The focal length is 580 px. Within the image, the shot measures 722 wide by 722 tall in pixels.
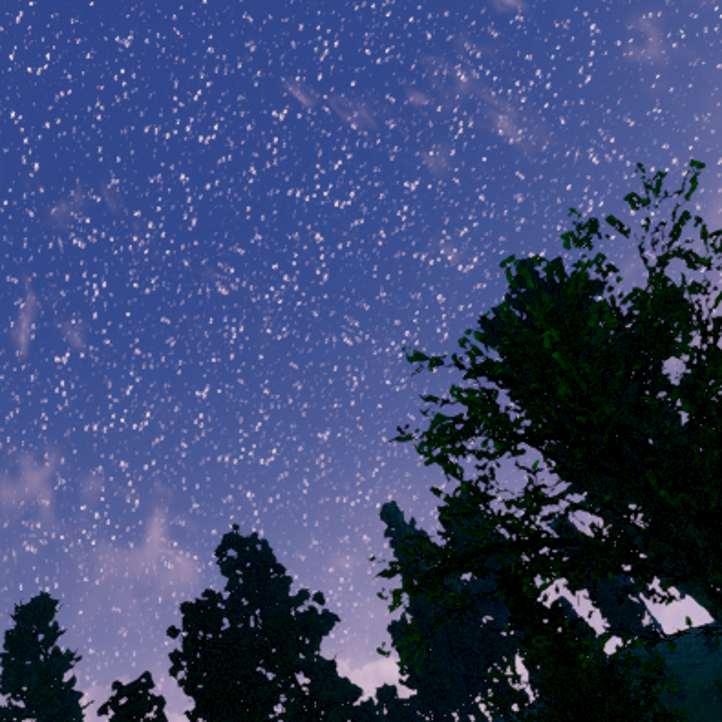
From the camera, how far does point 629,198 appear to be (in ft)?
49.4

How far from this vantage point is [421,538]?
1511cm

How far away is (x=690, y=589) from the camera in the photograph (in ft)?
39.5

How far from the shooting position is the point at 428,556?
14089mm

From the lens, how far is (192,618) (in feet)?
226

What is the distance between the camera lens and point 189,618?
70.6 m

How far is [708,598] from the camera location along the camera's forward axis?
1176 centimetres

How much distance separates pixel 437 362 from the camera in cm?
1410
